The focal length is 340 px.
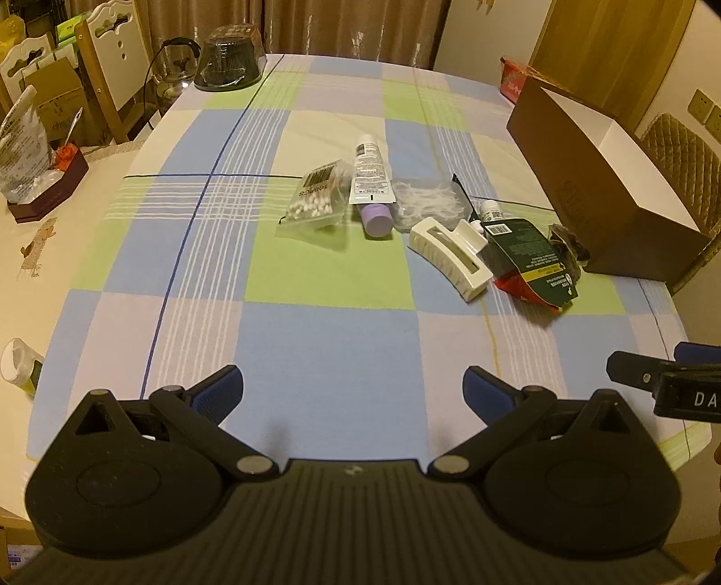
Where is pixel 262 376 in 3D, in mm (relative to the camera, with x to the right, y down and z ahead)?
(-69, 67, 240)

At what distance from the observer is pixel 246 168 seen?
0.372 metres

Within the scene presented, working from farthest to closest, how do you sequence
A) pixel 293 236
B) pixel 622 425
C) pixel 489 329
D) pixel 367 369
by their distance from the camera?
pixel 293 236
pixel 489 329
pixel 367 369
pixel 622 425

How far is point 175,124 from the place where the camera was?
0.416 m

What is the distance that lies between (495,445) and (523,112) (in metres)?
0.587

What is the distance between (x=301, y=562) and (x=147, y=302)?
285mm

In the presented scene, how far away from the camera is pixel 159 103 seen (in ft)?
2.877

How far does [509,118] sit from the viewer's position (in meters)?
0.567

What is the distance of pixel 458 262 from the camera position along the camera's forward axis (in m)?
0.292

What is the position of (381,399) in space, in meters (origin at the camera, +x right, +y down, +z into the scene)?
(0.021, 0.084, 0.242)

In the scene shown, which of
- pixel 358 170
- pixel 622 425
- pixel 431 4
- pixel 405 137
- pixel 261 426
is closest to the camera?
pixel 622 425

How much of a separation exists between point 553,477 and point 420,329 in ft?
0.759

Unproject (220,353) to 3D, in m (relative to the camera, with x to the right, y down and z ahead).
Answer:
(-0.104, 0.052, 0.245)

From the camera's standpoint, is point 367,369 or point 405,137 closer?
point 367,369

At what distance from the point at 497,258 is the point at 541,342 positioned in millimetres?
95

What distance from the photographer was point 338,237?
0.327 meters

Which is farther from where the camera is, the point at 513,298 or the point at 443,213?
the point at 443,213

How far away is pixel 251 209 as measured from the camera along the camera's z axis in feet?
1.098

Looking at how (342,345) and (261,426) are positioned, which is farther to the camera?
(342,345)

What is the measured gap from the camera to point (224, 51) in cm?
43.2

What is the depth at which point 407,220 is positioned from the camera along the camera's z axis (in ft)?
1.097

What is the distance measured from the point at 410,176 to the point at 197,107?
36.2 centimetres

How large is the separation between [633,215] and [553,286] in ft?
0.449
